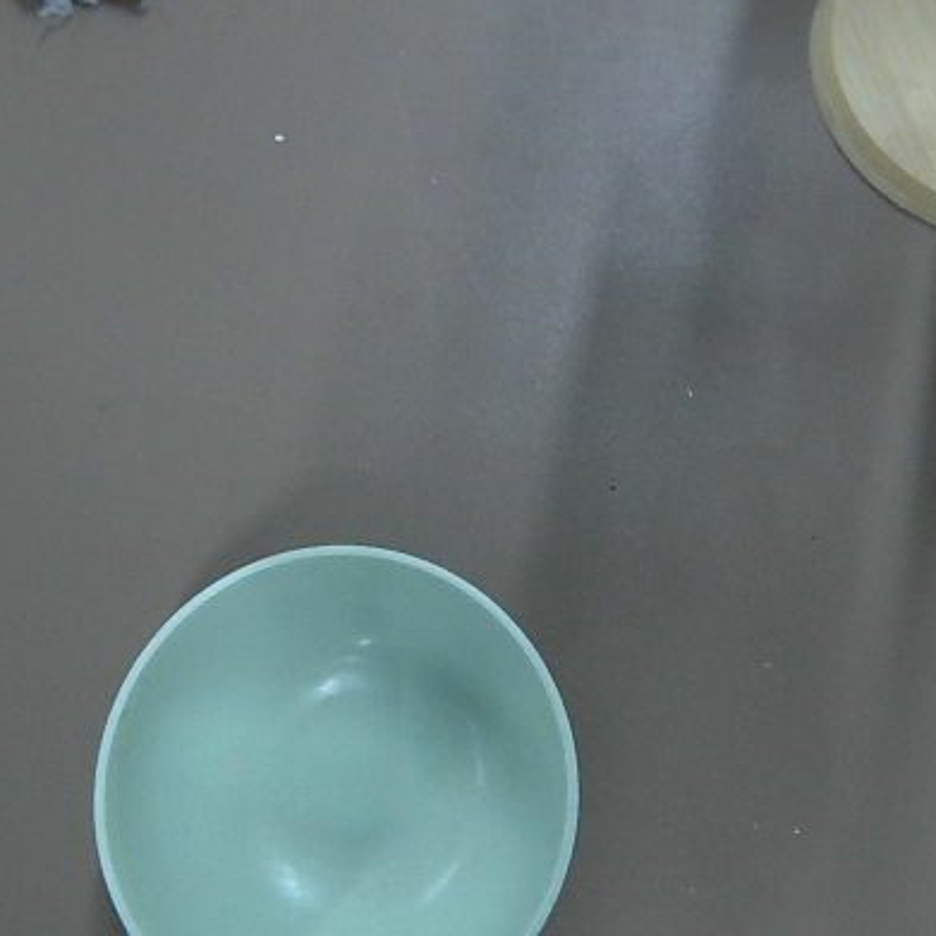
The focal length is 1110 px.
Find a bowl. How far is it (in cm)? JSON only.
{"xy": [338, 757], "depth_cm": 36.0}
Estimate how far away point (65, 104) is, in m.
0.429
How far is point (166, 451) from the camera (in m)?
0.393
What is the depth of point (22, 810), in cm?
36.4
